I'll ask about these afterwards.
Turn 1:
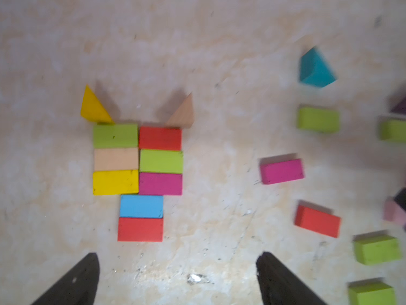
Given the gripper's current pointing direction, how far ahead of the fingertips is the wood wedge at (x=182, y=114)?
It's 7 inches.
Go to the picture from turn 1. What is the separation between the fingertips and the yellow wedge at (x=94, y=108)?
I estimate 8 inches.
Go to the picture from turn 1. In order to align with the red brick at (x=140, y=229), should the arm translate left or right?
The answer is left.
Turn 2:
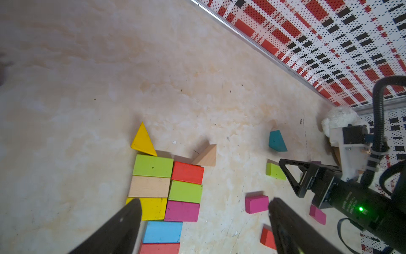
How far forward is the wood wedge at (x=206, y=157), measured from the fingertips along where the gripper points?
Roughly 6 inches.
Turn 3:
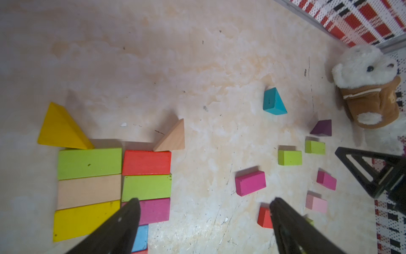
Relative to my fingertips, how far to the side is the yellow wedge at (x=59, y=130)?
Close to 6 inches left.
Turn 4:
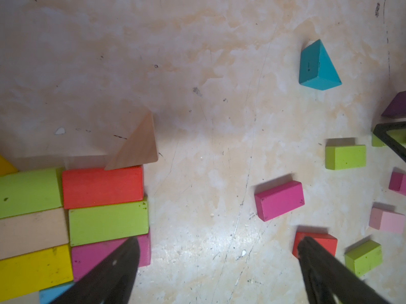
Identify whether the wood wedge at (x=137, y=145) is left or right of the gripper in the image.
From what I can see, left.
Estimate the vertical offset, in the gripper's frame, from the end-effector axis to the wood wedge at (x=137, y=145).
1 inch up relative to the gripper axis.
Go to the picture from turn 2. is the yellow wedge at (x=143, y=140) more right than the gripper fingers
No.
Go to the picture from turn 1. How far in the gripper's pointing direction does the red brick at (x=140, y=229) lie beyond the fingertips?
Around 5 inches forward.
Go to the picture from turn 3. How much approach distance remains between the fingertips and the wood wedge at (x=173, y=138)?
Estimated 4 inches.
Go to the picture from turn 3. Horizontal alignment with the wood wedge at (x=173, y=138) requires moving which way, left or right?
The wood wedge at (x=173, y=138)? left.
